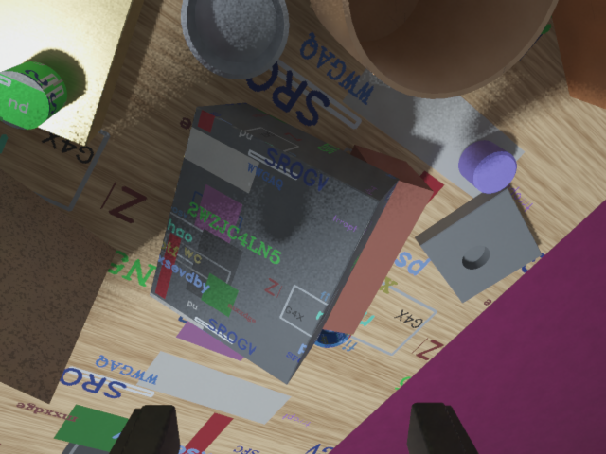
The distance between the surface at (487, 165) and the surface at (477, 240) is 5.7 cm.
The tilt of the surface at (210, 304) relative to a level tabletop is 32°.
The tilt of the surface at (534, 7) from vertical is 1°.
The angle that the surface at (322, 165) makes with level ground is 90°.
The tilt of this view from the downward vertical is 32°.
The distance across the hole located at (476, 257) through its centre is 1.8 cm.
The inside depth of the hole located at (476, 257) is 0.7 cm.
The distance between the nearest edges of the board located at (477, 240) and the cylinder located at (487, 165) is 1.0 cm.
